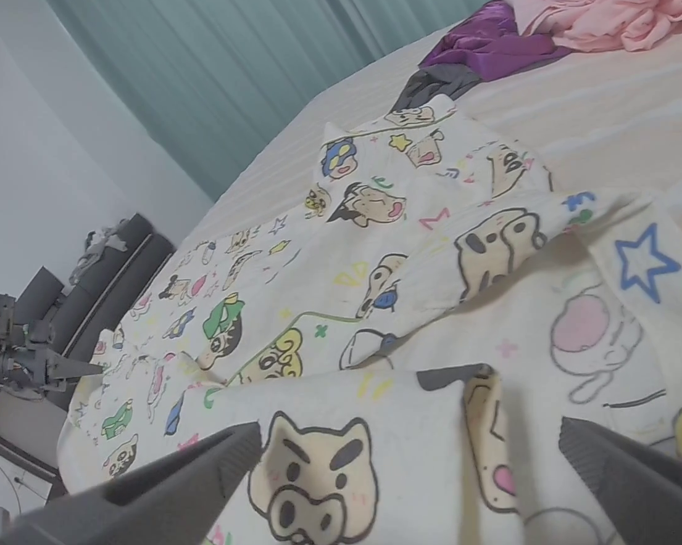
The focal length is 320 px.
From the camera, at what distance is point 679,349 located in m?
0.060

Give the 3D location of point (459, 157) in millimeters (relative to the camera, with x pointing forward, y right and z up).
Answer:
(208, 82, 83)

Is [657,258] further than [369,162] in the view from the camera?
No

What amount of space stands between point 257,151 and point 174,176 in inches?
26.03

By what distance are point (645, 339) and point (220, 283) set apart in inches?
13.83

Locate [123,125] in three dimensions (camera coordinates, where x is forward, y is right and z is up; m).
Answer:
(1.833, -1.467, 0.940)

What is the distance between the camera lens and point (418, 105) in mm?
342

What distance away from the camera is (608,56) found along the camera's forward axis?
20.2cm

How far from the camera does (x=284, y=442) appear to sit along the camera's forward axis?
0.098 metres

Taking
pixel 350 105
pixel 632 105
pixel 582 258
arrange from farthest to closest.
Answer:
pixel 350 105 > pixel 632 105 > pixel 582 258

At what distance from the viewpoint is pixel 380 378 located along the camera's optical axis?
3.53 inches

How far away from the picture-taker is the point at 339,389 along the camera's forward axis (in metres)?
0.096

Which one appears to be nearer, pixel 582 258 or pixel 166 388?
pixel 582 258

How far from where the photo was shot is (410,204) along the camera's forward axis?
0.680 feet

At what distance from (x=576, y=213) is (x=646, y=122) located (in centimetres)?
12.8

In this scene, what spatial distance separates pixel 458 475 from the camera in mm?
61

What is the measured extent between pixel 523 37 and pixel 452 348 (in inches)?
14.08

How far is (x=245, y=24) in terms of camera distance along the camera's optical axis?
54.11 inches

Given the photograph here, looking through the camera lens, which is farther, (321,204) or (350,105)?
(350,105)

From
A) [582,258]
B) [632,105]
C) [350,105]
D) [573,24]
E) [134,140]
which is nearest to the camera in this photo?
[582,258]

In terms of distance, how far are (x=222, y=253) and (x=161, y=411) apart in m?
0.244

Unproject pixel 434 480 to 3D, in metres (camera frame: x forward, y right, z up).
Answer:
(0.064, 0.020, -0.049)

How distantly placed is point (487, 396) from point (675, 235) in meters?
0.084
